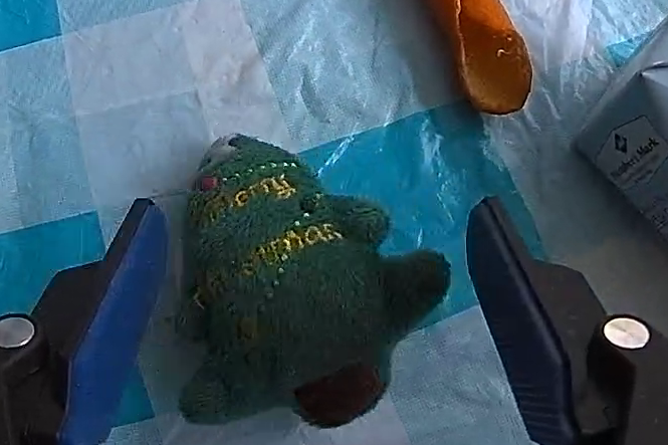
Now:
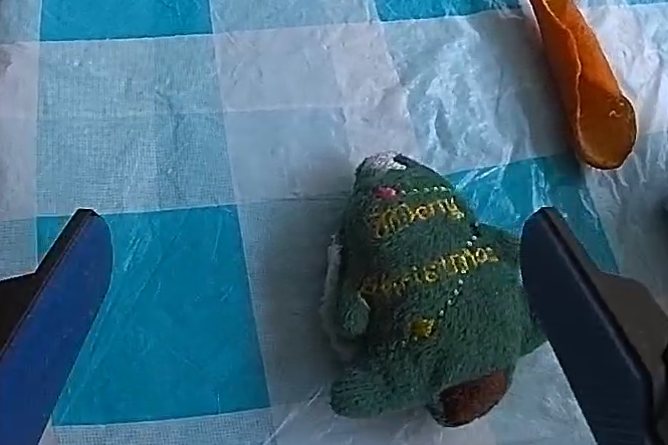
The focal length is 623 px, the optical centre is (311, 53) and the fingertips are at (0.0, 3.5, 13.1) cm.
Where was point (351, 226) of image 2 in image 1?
[188, 221]
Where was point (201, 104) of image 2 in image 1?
[54, 112]
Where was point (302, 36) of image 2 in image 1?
[152, 21]
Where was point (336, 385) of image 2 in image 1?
[183, 393]
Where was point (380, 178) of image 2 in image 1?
[211, 165]
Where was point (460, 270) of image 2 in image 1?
[281, 257]
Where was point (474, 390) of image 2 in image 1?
[339, 386]
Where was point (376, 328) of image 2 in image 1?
[213, 330]
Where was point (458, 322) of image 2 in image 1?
[280, 317]
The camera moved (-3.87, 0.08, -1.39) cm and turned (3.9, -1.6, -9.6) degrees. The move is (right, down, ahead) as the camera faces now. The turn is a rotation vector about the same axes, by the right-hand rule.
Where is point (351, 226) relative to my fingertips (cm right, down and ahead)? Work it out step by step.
Same point in image 1: (188, 221)
Lens distortion: small
With the camera's turn undone = (188, 221) rotated by (-3.9, 1.6, 9.6) degrees = (173, 244)
Disparity in x = 173 − 351 = -178 px
Pixels from centre = 173 − 311 = -138 px
Depth = (focal length × move right − pixels from centre × move ahead) / disparity = (623 × (-3.87) − (-138) × (-1.39)) / (-178) = (-2411.01 − 191.82) / (-178) = -2602.83 / (-178) = 14.6 cm
Right of the camera ≈ 1.0 cm
Down from the camera ≈ 4.2 cm
From the fingertips = (right, down, depth) − fingertips = (1.0, 4.2, 14.6) − (0.0, 3.5, 13.1) = (1.0, 0.7, 1.5) cm
Between the fingers? maybe
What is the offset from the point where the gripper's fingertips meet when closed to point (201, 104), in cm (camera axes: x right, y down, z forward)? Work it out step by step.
Same point in image 1: (54, 112)
Lens distortion: too large to triangulate
Depth ≈ 18.0 cm
Right of the camera = (x − centre x) × depth / focal length = (201 − 311) × 18.0 / 623 = -3.2 cm
Down from the camera = (y − centre y) × depth / focal length = (104 − 53) × 18.0 / 623 = 1.5 cm
From the fingertips = (right, down, depth) − fingertips = (-3.2, 1.5, 18.0) − (0.0, 3.5, 13.1) = (-3.2, -2.0, 4.9) cm
Between the fingers? no
